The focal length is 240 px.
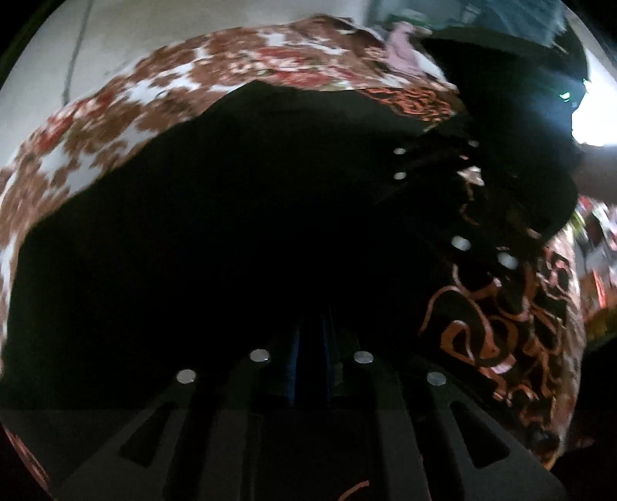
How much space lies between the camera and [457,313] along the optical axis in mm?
187

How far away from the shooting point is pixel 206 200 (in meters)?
0.193

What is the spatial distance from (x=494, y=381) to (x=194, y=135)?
40.0 cm

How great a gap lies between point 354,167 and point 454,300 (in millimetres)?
181

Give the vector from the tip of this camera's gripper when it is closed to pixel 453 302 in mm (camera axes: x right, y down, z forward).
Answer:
(133, 9, 62)

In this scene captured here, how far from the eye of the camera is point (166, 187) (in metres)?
0.190

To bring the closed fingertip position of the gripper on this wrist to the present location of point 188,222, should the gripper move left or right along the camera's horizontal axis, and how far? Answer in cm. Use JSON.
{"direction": "left", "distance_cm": 10.8}

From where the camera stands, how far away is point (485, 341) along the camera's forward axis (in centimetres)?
17.3

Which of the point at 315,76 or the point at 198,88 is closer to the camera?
the point at 198,88

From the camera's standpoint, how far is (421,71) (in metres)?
0.697

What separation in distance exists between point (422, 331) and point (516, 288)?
0.144 m

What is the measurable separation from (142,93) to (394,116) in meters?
0.567

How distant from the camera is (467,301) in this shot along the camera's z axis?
194 millimetres

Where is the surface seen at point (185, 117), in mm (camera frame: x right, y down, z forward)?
(-226, -246, 325)

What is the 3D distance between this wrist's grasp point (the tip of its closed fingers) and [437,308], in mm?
126

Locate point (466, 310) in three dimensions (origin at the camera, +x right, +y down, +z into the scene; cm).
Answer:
(14.8, 5.2, 18.9)

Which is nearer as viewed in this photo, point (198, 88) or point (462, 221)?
point (462, 221)

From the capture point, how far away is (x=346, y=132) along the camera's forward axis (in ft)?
1.000

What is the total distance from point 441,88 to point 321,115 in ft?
2.560

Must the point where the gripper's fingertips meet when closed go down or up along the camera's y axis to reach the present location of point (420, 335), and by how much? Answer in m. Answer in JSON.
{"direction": "down", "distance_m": 0.031}

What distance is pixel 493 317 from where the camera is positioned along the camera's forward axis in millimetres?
186

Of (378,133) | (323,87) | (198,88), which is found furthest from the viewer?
(323,87)

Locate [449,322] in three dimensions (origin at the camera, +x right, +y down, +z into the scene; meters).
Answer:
(0.122, 0.060, 0.181)

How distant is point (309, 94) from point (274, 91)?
82 millimetres

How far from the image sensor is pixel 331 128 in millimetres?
302

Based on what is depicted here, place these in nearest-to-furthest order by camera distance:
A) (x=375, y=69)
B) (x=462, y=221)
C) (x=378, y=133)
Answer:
(x=462, y=221) → (x=378, y=133) → (x=375, y=69)

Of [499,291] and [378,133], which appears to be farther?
[378,133]
